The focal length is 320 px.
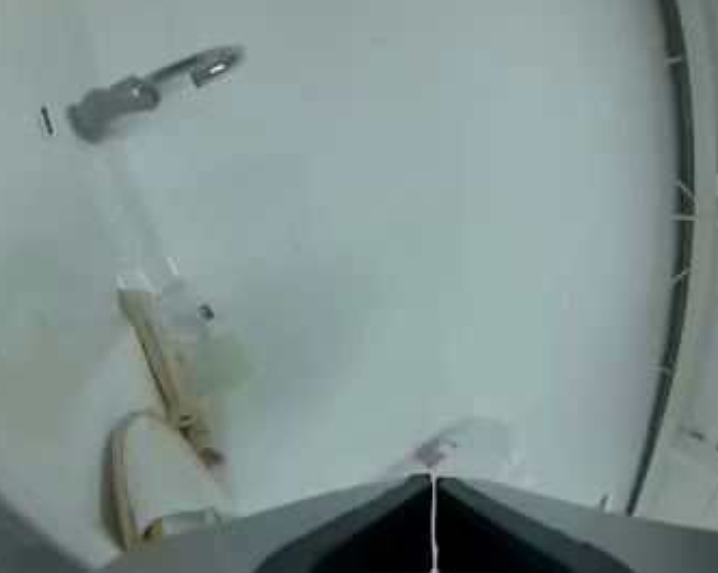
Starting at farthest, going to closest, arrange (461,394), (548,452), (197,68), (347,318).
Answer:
(548,452)
(461,394)
(347,318)
(197,68)

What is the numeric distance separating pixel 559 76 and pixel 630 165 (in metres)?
0.47

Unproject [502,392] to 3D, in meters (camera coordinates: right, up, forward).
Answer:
(0.430, -0.323, 0.889)

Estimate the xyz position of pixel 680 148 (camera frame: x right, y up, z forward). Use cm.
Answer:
(138.8, 69.4, 98.5)

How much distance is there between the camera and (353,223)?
0.64 m

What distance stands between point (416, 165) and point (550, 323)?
653 millimetres

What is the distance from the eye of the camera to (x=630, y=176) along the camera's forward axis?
895 millimetres

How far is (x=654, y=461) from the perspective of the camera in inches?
60.16

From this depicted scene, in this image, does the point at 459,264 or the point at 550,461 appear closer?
the point at 459,264

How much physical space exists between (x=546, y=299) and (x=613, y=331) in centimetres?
52.5

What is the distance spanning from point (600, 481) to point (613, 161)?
179.8 cm

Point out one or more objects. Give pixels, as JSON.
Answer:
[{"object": "bagged slipper", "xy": [156, 483]}, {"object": "tap", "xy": [148, 100]}]

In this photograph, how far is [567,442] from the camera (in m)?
1.12

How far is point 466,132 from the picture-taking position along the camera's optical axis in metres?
0.67

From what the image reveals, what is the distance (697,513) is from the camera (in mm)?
1195

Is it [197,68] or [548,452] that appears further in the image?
[548,452]

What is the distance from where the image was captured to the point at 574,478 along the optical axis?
1235mm

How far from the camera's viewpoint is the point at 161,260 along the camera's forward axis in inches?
21.16
